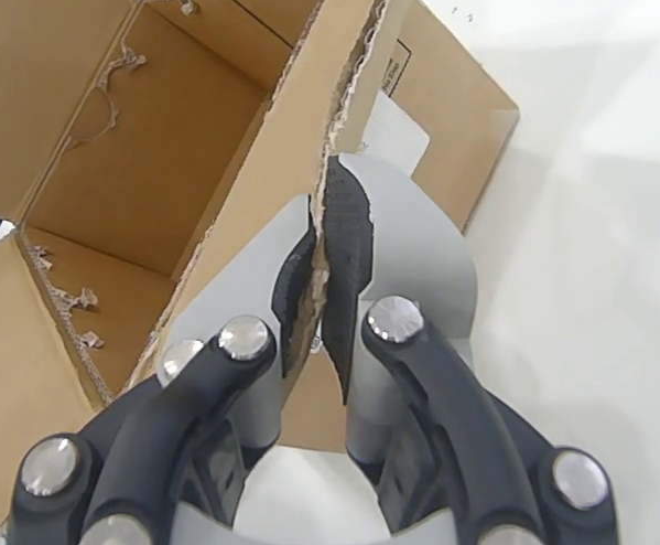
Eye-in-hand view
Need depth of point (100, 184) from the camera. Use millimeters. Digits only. 453
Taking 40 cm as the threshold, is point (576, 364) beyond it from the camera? No
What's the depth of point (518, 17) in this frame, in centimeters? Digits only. 34.4
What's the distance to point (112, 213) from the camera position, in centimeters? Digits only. 46.7
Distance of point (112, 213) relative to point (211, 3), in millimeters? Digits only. 205
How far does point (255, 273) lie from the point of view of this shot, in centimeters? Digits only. 10.4
